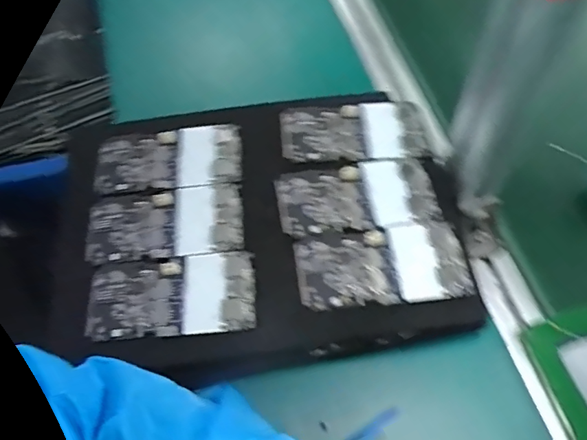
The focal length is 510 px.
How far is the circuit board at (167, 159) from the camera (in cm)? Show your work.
Endpoints: (95, 167), (241, 152)
Physical size: about 13.5 cm
Apparent size = sqrt((241 - 95)^2 + (167 - 152)^2) = 147 px
Depth = focal length * physical size / apparent size = 510 * 13.5 / 147 = 46.8 cm
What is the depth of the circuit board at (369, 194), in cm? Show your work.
Endpoints: (277, 208), (432, 187)
Physical size: about 13.5 cm
Apparent size = sqrt((432 - 277)^2 + (208 - 187)^2) = 156 px
Depth = focal length * physical size / apparent size = 510 * 13.5 / 156 = 44.1 cm
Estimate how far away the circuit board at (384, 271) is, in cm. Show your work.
Endpoints: (298, 278), (465, 258)
Physical size: about 13.6 cm
Apparent size = sqrt((465 - 298)^2 + (278 - 258)^2) = 168 px
Depth = focal length * physical size / apparent size = 510 * 13.6 / 168 = 41.3 cm
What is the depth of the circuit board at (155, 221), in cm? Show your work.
Endpoints: (86, 234), (243, 216)
Physical size: about 13.5 cm
Apparent size = sqrt((243 - 86)^2 + (234 - 216)^2) = 158 px
Depth = focal length * physical size / apparent size = 510 * 13.5 / 158 = 43.6 cm
